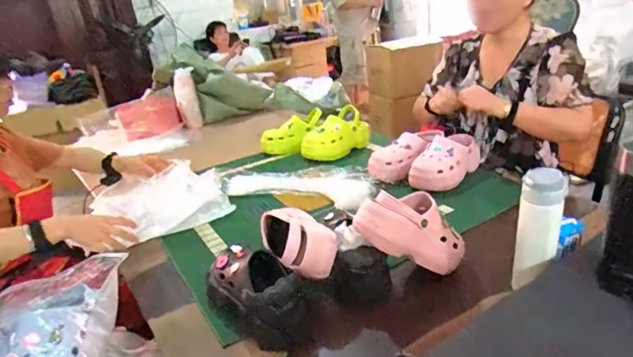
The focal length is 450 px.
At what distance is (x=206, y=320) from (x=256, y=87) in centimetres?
158.6

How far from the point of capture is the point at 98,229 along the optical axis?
98.4cm

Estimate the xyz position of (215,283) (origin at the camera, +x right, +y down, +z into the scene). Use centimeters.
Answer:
(-19.1, 19.6, 84.4)

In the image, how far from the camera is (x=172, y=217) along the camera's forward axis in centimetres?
107.6

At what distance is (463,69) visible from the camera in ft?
4.73

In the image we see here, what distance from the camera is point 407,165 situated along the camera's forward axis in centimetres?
123.9

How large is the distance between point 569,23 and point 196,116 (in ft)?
6.21

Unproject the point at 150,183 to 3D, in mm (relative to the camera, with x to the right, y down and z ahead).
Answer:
(-471, 13, 1276)

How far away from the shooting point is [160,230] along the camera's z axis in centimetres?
105.4

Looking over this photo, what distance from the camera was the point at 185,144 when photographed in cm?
174.8

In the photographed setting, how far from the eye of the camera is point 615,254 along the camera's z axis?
0.60 metres

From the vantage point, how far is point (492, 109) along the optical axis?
1.22 metres

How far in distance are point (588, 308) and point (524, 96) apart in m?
0.81

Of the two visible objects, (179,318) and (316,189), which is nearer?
(179,318)

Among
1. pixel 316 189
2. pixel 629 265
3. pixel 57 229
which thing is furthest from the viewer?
pixel 316 189

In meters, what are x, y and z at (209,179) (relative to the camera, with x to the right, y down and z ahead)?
(-0.325, 0.003, 1.366)

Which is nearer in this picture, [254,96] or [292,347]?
[292,347]

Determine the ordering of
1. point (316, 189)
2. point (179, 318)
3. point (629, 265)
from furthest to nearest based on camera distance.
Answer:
point (316, 189) → point (179, 318) → point (629, 265)

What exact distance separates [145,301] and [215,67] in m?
1.26

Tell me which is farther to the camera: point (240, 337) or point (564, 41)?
point (564, 41)

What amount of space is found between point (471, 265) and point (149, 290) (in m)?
0.69

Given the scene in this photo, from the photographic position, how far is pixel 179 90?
1.88 metres

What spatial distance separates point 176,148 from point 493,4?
1201mm
